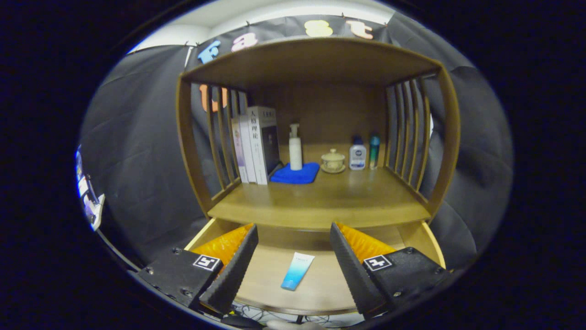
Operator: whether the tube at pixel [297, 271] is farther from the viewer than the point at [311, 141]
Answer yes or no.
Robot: no
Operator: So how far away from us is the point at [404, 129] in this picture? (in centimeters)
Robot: Looks like 33.9 centimeters.
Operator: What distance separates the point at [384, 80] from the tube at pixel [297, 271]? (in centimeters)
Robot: Roughly 62.7 centimeters.
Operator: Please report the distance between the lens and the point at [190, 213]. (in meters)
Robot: Close to 0.935 meters.
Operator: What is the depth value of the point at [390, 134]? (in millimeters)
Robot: 437 millimeters or so.
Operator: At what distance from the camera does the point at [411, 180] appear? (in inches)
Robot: The depth is 12.3 inches.
